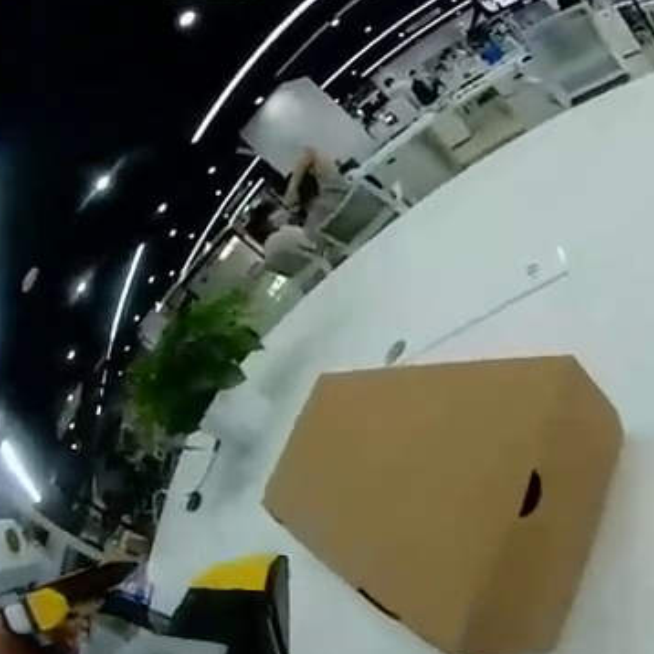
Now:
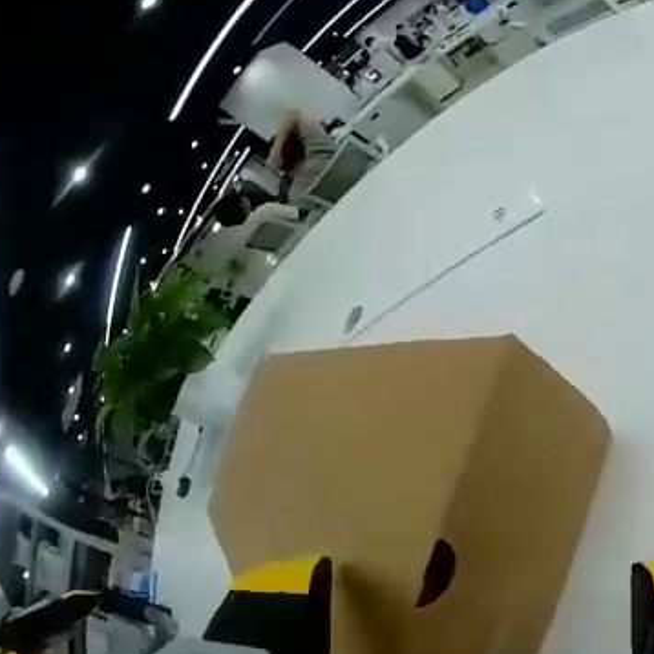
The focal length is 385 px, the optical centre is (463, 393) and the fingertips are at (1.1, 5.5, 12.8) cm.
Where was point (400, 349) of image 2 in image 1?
[466, 367]
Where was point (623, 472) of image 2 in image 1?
[636, 470]
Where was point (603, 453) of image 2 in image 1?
[622, 453]
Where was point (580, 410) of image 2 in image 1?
[613, 421]
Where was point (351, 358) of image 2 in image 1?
[415, 375]
